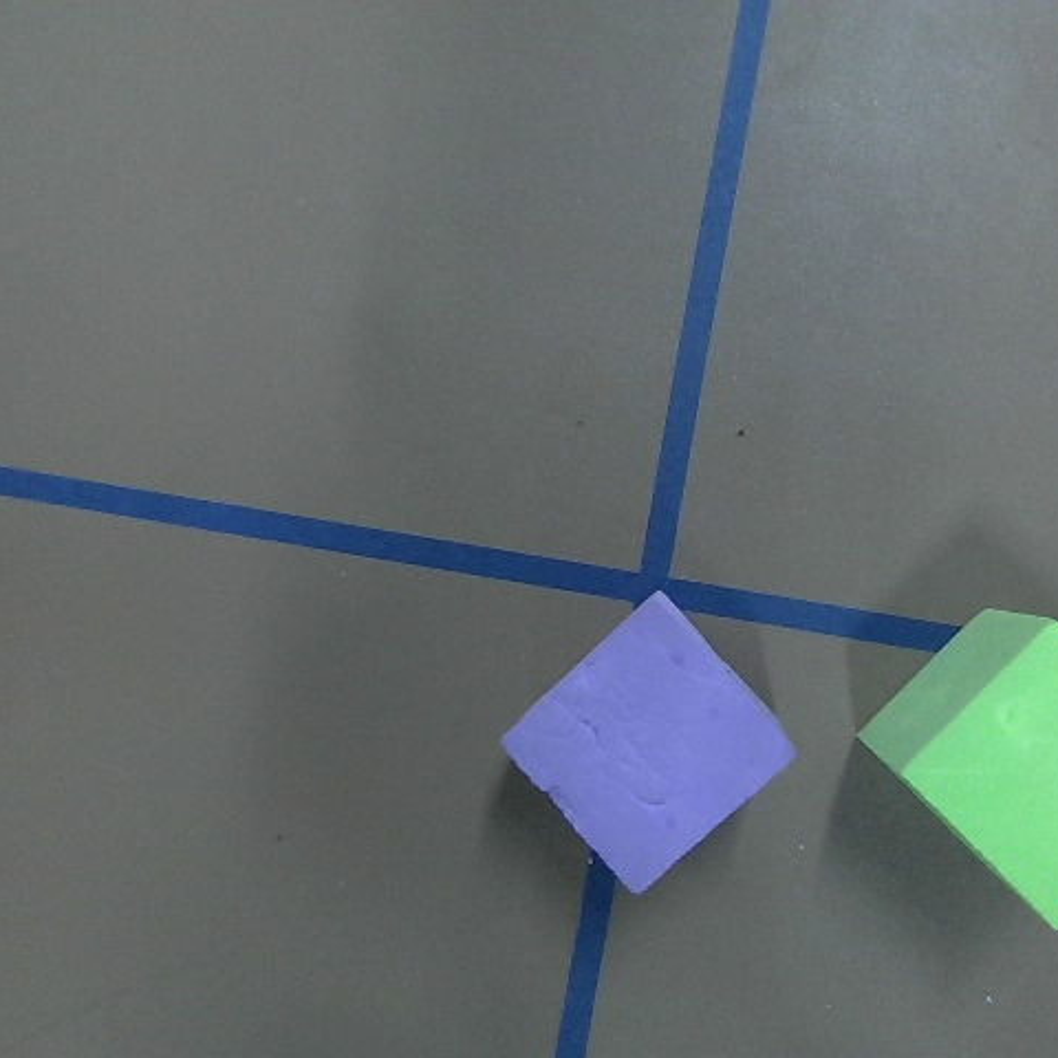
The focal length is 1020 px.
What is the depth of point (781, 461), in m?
0.342
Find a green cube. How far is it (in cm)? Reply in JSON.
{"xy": [1015, 737], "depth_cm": 27.7}
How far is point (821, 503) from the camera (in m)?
0.341
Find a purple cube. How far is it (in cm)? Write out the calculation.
Position in the image: (653, 739)
Endpoints: (566, 817), (731, 670)
Size in the image = sqrt((731 - 566)**2 + (817 - 670)**2) = 221 px
Real size ~ 6.1 cm
Distance = focal length * real size / size in the image = 1020 * 6.1 / 221 = 28.2 cm
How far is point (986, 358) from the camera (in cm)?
34.0
